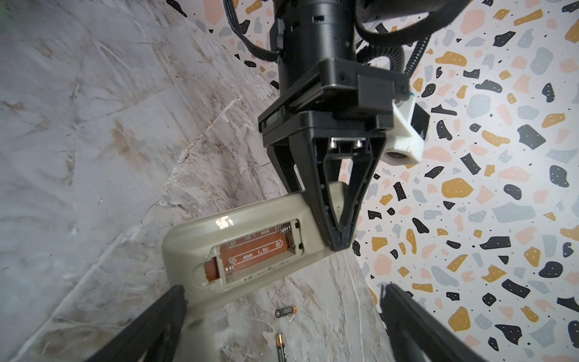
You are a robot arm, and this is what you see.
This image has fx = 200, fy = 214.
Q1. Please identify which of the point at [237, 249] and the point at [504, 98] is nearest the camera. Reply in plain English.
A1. The closer one is the point at [237, 249].

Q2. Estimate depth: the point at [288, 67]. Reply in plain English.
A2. Close to 14 centimeters.

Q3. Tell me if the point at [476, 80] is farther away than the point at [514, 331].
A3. Yes

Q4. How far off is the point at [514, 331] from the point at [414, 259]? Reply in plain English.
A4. Straight line: 23 centimeters.

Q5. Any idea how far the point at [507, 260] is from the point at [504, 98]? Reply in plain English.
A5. It's about 38 centimeters.

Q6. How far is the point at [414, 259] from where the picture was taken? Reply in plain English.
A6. About 60 centimeters.

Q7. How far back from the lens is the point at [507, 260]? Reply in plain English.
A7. 50 centimeters, roughly.

